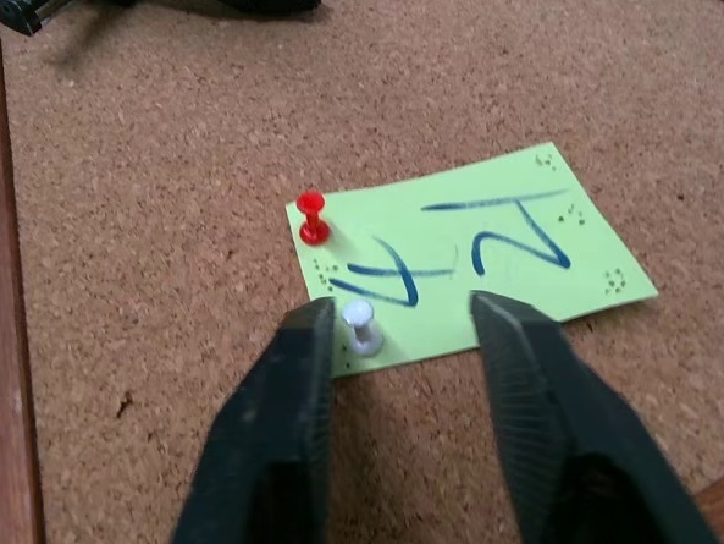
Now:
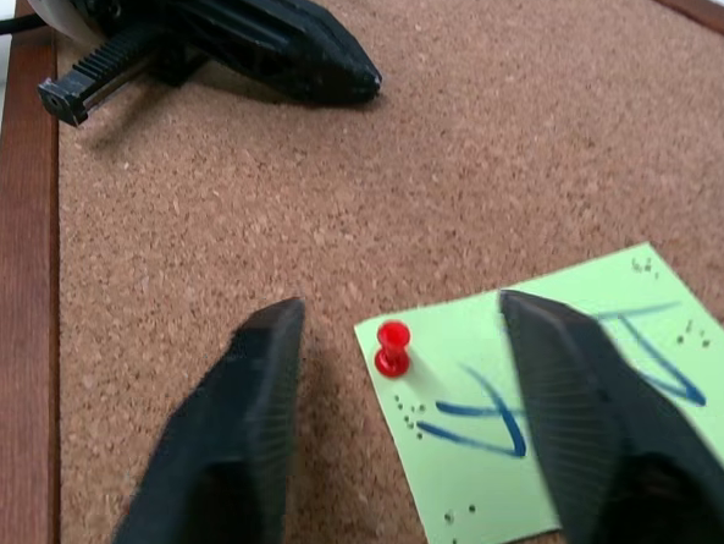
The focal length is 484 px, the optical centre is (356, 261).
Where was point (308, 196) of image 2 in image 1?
[244, 104]
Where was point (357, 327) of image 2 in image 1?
[286, 208]
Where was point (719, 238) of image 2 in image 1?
[607, 127]
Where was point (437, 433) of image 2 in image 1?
[346, 287]
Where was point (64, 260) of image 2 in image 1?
[17, 167]
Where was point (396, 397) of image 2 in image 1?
[314, 260]
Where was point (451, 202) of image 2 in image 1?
[374, 104]
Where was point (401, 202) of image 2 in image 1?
[329, 106]
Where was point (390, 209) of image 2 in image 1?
[318, 112]
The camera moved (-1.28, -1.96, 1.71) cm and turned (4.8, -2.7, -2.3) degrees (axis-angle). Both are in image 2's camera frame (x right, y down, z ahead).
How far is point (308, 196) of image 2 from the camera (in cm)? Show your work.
Same point in image 1: (244, 104)
Lens distortion: small
Without the rotation = (244, 104) rotated by (-4.8, 2.7, 2.3) degrees = (275, 145)
Parallax in y = 145 - 196 = -51 px
Pixels from centre = 145 - 261 = -116 px
Depth = (focal length · move down - pixels from centre · move ahead) / parallax = (484 · (-1.96) - (-116) · 1.71) / (-51) = (-948.64 - (-198.36)) / (-51) = -750.28 / (-51) = 14.7 cm
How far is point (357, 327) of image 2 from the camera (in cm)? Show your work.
Same point in image 1: (286, 208)
Lens distortion: small
Without the rotation = (286, 208) rotated by (-4.8, 2.7, 2.3) degrees = (311, 247)
Parallax in y = 247 - 327 = -80 px
Pixels from centre = 247 - 261 = -14 px
Depth = (focal length · move down - pixels from centre · move ahead) / parallax = (484 · (-1.96) - (-14) · 1.71) / (-80) = (-948.64 - (-23.94)) / (-80) = -924.7 / (-80) = 11.6 cm
